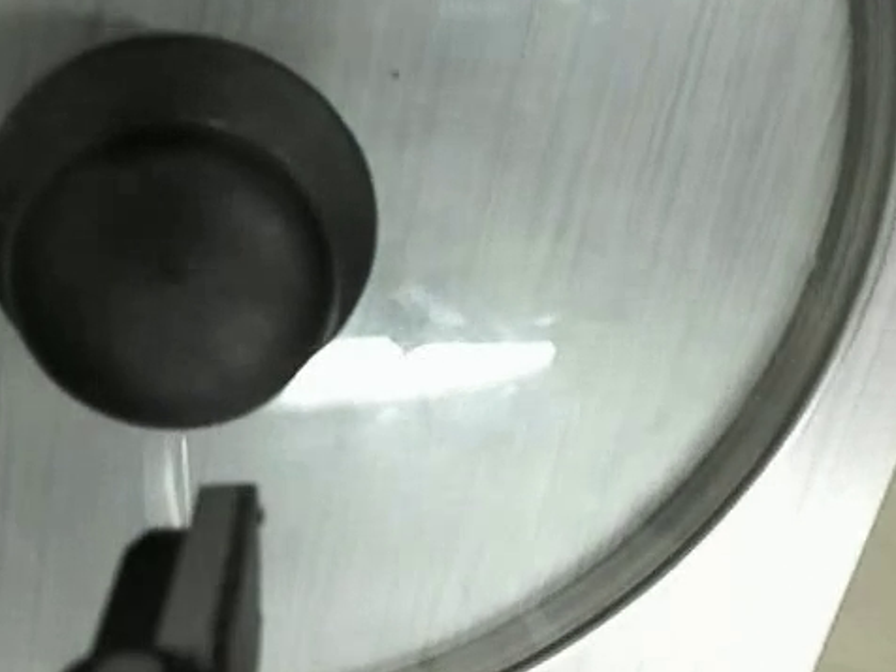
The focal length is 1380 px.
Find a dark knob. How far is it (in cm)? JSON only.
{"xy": [172, 192], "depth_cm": 18.6}
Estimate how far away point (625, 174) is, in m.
0.249
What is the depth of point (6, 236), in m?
0.196
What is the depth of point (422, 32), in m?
0.235
